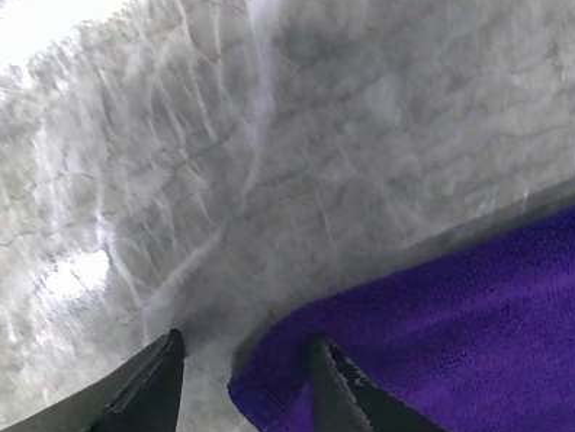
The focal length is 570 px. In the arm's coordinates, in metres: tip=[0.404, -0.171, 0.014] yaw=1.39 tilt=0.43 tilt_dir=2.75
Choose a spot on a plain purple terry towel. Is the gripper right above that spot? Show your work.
Plain purple terry towel: pixel (572, 336)
Where the gripper would land: (241, 338)
Gap right in the picture: about 0.092 m
Gap up in the picture: about -0.003 m
Picture right, in the arm's axes = (cos(yaw), sin(yaw)) = (cos(1.39), sin(1.39)) = (0.180, 0.984)
Picture up, in the arm's axes = (-sin(yaw), cos(yaw)) = (-0.984, 0.180)
Move = gap right * picture right + gap up * picture up = 0.092 * (0.180, 0.984) + (-0.003) * (-0.984, 0.180) = (0.020, 0.090) m
New position = tip + move = (0.404, -0.171) + (0.020, 0.090) = (0.424, -0.081) m
Length of the move = sqrt(0.020^2 + 0.090^2) = 0.092 m
Lined up (within 0.02 m)? 0.092 >= 0.02, so no
